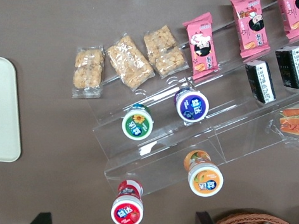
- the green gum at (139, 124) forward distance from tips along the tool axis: 0.29m
